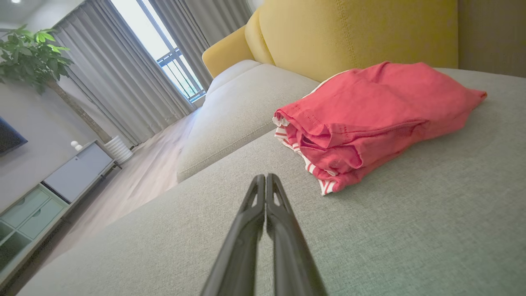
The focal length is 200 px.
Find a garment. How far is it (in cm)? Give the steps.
Position in the image: (369, 119)
Opposite edges: (299, 153), (447, 76)
Apparent size = √((447 - 299)² + (153 - 76)²) = 167 px
Real size ≈ 17.0 cm
Depth = focal length × real size / apparent size = 200 × 17.0 / 167 = 20.4 cm
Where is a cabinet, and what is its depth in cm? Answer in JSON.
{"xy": [61, 180], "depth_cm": 193.6}
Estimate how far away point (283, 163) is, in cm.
28.5
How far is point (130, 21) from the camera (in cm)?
300.6
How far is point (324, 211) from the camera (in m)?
0.195
